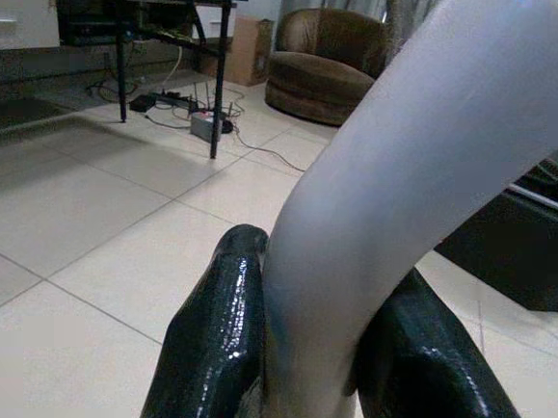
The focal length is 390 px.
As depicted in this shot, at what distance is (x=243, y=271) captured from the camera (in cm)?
6.5

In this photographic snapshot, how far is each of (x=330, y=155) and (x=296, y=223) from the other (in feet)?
0.040

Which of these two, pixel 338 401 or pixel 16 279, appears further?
pixel 16 279

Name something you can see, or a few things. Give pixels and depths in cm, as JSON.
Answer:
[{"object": "pale dustpan handle", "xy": [395, 169], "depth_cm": 5.8}]

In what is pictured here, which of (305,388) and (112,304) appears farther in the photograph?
(112,304)

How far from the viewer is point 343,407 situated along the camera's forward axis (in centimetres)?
7.8

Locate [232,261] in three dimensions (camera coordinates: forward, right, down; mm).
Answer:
(67, -8, 9)

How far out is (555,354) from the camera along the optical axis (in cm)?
99.3

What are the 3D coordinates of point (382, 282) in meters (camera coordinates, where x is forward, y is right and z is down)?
(0.062, 0.016, 0.012)

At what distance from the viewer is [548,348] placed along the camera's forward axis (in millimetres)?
1008

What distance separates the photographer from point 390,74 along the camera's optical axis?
63mm

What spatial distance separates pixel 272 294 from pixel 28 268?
1.051 metres

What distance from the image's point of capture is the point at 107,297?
35.28 inches

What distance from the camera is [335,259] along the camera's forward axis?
2.38 inches

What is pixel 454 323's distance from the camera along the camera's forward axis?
2.47 inches

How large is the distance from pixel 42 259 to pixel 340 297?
3.525 ft

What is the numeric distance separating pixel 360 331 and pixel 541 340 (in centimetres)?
121.0
